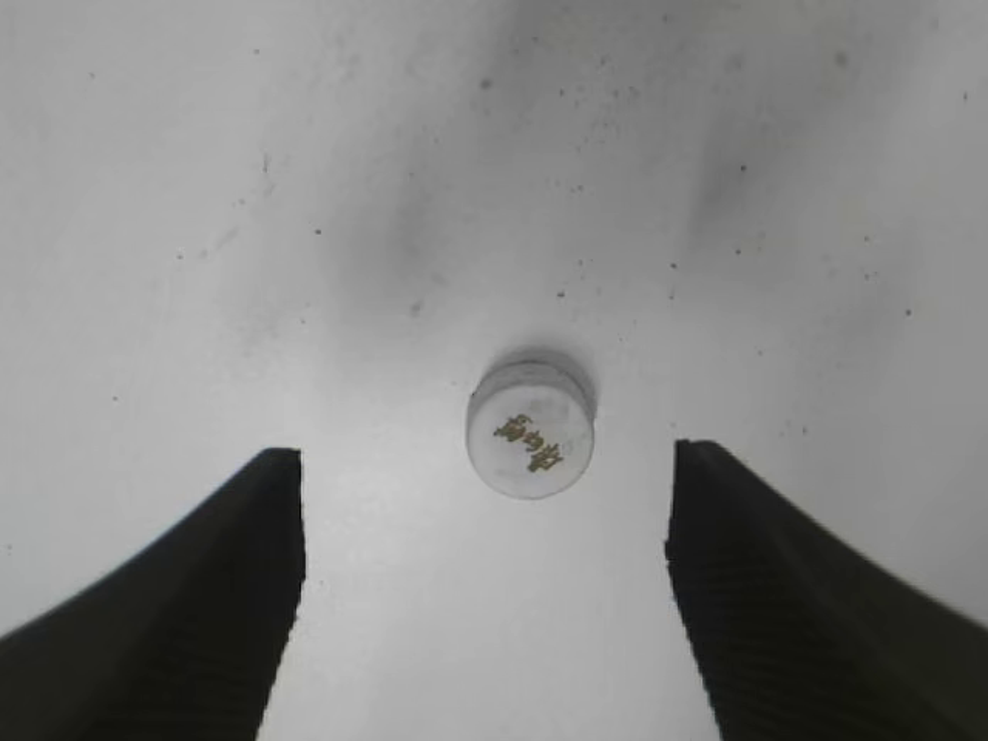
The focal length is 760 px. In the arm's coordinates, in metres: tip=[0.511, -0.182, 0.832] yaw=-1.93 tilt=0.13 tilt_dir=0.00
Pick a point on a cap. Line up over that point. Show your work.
Cap: at (530, 429)
Spot straight below the gripper: (495, 405)
Offset right in the picture ≈ 0.007 m
Offset up in the picture ≈ -0.005 m
Picture right, in the arm's axes = (cos(yaw), sin(yaw)) = (cos(-1.93), sin(-1.93)) = (-0.352, -0.936)
Picture up, in the arm's axes = (-sin(yaw), cos(yaw)) = (0.936, -0.352)
Move = offset right × picture right + offset up × picture up = 0.007 × (-0.352, -0.936) + (-0.005) × (0.936, -0.352) = (-0.007, -0.005) m
Goal = tip + move = (0.511, -0.182) + (-0.007, -0.005) = (0.504, -0.187) m
Distance to move = √((-0.007)² + (-0.005)²) = 0.009 m
Lined up already (within 0.02 m)? 0.009 < 0.02, so yes
